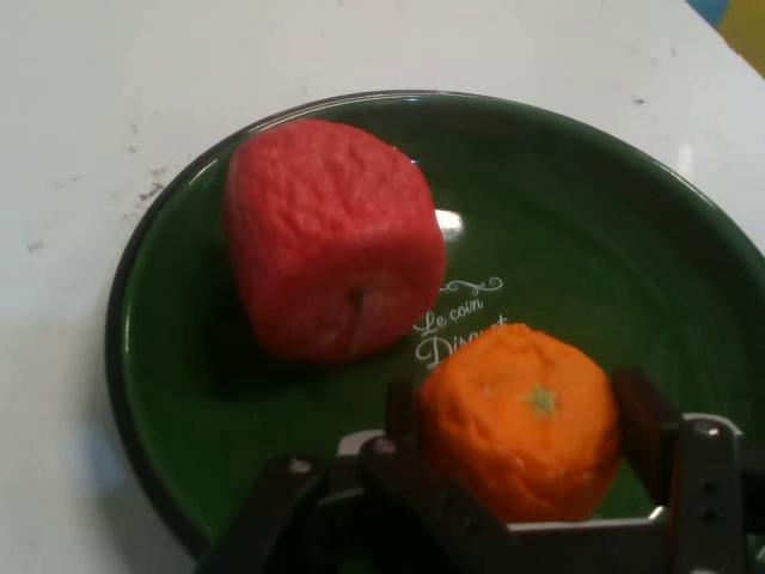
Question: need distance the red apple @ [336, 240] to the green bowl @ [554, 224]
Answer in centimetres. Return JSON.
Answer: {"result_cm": 12.8}

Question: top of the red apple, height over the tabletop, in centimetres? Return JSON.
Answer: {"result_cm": 6.5}

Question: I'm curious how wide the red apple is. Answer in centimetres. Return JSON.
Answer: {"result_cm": 6.6}

